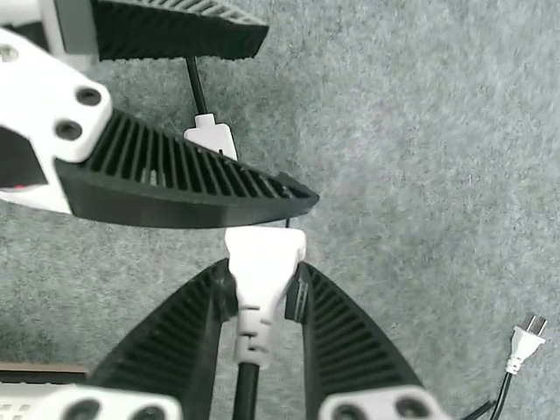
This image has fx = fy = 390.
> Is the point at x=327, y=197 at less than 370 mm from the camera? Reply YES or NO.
YES.
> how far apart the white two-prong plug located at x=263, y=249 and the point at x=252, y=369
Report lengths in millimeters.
35 mm.
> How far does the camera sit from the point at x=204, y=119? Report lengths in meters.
0.244 m.
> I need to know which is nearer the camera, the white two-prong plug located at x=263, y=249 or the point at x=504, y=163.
The white two-prong plug located at x=263, y=249.
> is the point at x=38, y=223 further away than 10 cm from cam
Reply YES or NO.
YES.
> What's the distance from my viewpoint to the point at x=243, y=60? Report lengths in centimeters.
24.8 cm.
